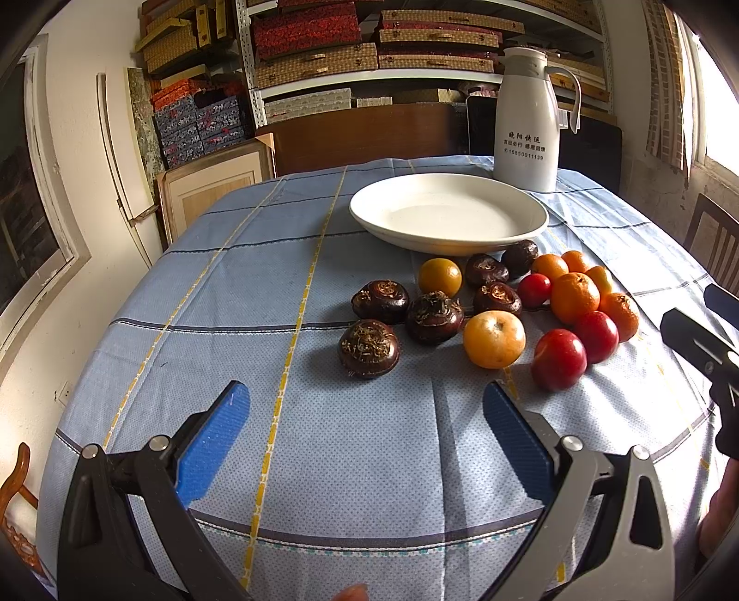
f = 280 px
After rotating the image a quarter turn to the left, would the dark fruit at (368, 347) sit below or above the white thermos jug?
Below.

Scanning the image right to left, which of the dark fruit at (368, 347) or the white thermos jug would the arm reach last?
The dark fruit.

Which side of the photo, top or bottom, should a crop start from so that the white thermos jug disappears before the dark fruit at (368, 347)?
Top.

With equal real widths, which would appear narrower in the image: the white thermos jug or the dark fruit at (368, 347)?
The white thermos jug.

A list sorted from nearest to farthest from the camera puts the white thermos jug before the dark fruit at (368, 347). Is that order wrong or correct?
Wrong.

